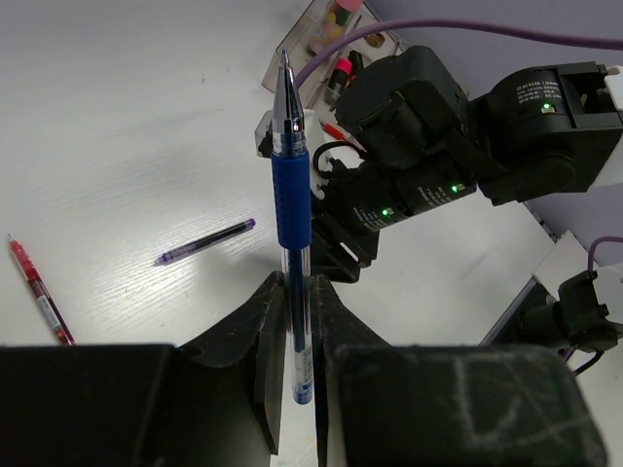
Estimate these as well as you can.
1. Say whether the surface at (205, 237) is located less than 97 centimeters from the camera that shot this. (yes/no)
yes
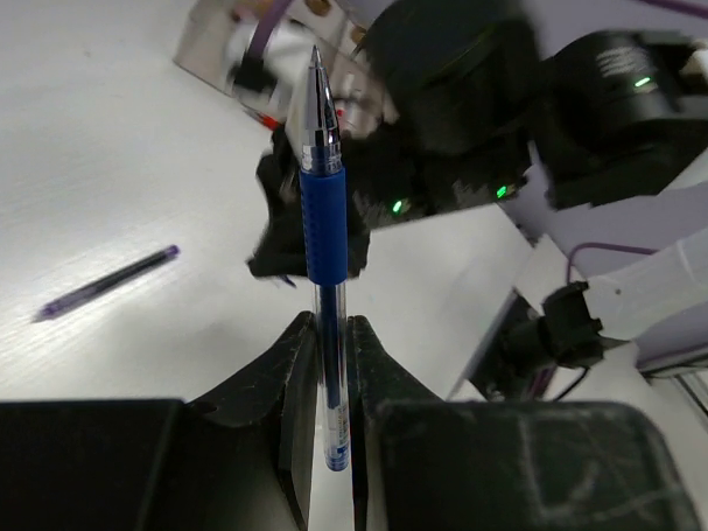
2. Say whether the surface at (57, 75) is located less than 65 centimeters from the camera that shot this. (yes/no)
yes
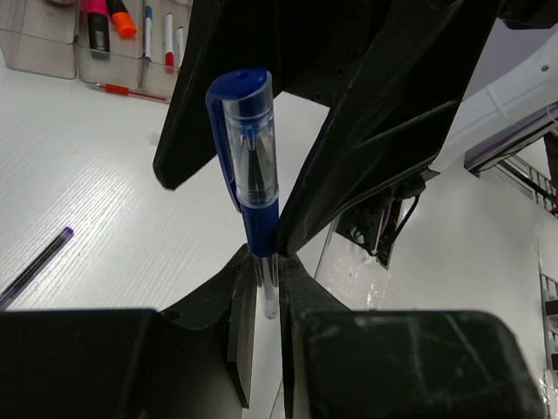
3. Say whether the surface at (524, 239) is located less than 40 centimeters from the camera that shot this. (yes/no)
no
